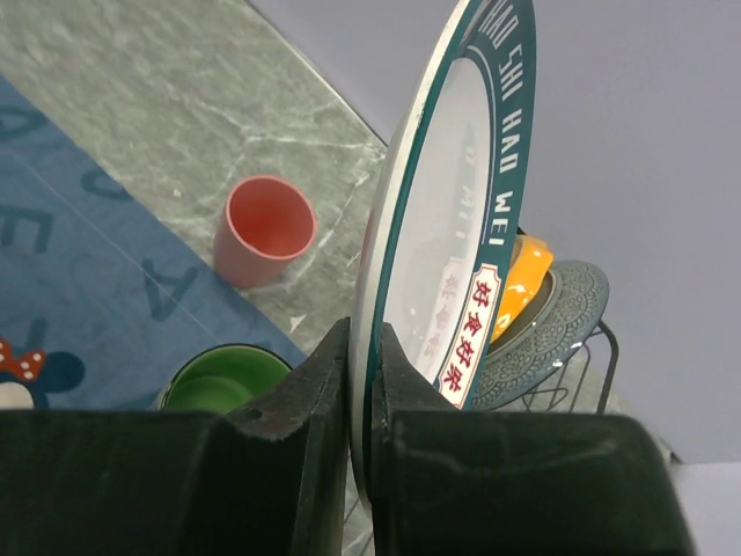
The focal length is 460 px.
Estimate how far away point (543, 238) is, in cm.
62.4
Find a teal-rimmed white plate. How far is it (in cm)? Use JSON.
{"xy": [441, 232], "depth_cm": 20.5}
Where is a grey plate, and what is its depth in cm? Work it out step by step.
Position in the image: (559, 319)
Edges: (514, 322), (566, 361)
Size in the image = sqrt((566 - 514)^2 + (361 - 322)^2) = 65 px
Actual size: about 5.1 cm
Depth = focal length * actual size / size in the image = 460 * 5.1 / 65 = 36.1 cm
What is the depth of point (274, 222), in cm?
43.5
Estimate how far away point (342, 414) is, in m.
0.091
